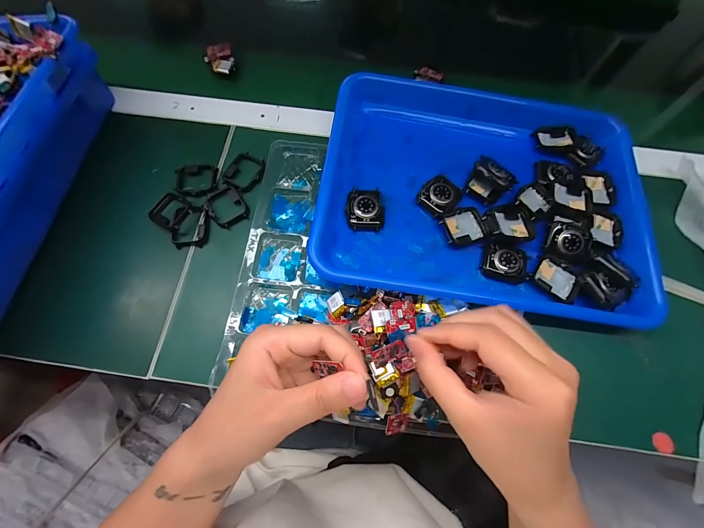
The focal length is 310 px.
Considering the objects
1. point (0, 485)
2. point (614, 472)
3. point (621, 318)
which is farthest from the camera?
point (614, 472)

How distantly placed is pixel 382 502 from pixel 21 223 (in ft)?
1.406

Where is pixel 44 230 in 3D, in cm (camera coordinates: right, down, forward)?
(-32.1, -3.5, 32.0)

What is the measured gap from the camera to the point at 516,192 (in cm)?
31.6

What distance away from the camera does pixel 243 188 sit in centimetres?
33.9

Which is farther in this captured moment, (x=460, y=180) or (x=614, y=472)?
(x=614, y=472)

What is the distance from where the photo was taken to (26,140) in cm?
28.2

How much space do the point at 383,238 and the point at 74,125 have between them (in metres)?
0.357

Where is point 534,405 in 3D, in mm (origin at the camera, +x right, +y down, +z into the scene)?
(92, 71, 155)

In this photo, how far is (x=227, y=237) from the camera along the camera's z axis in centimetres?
33.1

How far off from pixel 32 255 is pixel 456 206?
1.434 ft

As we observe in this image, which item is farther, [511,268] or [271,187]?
[271,187]

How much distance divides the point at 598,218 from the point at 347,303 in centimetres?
28.3

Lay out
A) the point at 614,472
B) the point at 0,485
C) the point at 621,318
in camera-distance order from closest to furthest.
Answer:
the point at 621,318 < the point at 0,485 < the point at 614,472

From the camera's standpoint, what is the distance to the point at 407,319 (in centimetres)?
26.0

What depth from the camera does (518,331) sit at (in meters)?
0.183

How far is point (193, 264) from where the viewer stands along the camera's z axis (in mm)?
318

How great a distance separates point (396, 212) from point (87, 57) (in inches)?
14.48

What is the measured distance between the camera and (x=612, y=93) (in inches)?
50.94

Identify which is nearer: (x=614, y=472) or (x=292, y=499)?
(x=292, y=499)

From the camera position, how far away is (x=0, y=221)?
0.896 ft

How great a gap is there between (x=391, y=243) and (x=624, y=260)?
236 millimetres

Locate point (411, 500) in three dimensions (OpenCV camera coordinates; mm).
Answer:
(53, 212, 275)
